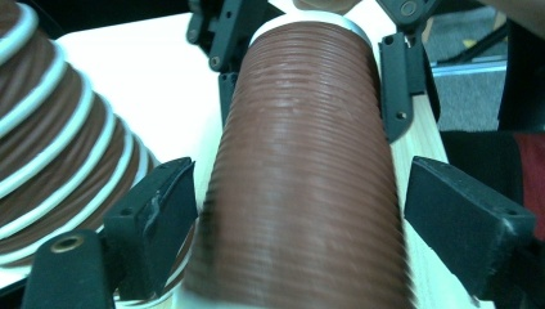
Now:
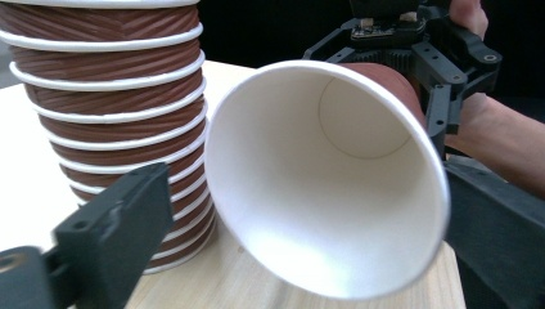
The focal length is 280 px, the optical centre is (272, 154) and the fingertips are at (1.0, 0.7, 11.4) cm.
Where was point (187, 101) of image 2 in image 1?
[92, 159]
